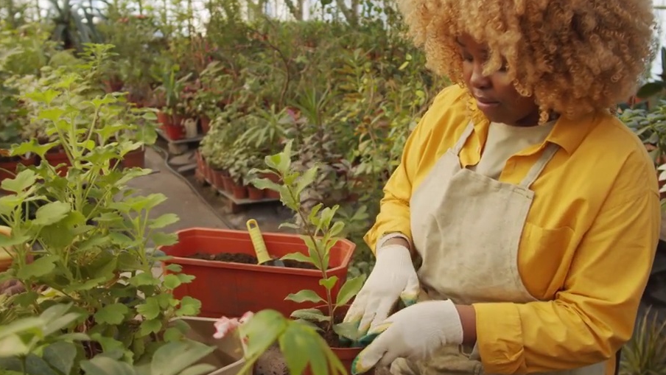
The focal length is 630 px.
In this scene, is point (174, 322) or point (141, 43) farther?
point (141, 43)

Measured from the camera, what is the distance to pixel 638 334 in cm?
270

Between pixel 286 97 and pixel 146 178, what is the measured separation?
109 centimetres

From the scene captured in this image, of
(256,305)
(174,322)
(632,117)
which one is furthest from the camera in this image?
(632,117)

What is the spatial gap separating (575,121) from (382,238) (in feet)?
1.65

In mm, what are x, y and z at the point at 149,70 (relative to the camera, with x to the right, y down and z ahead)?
(-1735, -1106, 5925)

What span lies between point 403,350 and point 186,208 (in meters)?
2.78

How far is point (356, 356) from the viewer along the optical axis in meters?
1.11

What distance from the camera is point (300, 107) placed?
3644 mm

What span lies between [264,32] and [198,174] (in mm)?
1532

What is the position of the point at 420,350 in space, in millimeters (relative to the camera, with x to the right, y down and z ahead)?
(154, 288, 1119)

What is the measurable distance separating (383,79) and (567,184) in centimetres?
244

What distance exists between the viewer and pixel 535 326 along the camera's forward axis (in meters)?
1.07

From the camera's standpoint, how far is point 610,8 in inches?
40.5

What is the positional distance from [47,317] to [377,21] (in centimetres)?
470

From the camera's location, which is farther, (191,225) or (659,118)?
(191,225)

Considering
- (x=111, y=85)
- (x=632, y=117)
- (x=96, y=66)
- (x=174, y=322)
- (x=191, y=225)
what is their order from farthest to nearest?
1. (x=111, y=85)
2. (x=191, y=225)
3. (x=632, y=117)
4. (x=96, y=66)
5. (x=174, y=322)

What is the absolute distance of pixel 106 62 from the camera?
7.79ft

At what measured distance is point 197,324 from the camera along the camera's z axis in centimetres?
122

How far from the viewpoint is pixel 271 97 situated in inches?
172

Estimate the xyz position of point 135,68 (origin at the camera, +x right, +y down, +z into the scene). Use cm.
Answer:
(-190, -114, 603)

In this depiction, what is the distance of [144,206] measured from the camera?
3.41ft

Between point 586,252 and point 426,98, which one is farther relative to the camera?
point 426,98
